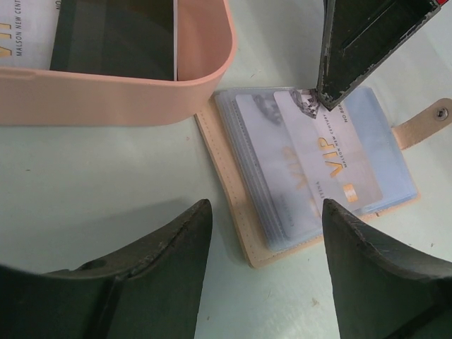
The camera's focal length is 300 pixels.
Which horizontal direction in the camera image points from the white-grey VIP card at <18, 21> toward the black card at <115, 33>: left or right?
Answer:
right
If the image were rotated a full 360 degrees, which side would the white-grey VIP card at <18, 21> be on, right or left?
Answer:
left
